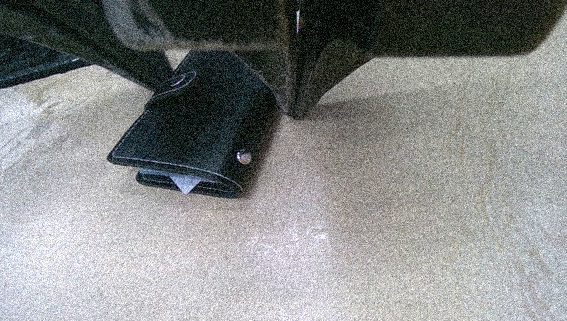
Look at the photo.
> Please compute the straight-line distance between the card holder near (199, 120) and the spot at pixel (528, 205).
13.5 cm
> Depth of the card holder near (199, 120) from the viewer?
14.3 cm
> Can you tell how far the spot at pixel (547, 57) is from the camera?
12.0 cm
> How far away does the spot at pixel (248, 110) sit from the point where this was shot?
14.1 cm
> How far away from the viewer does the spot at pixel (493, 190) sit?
9.7 cm
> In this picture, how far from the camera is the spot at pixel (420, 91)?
13.2 cm
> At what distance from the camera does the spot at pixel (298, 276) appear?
10.2 cm
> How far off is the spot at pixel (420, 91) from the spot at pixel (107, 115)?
21.5 cm
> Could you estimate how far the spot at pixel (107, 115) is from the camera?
21.9 cm
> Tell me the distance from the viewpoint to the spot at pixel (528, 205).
9.1 cm
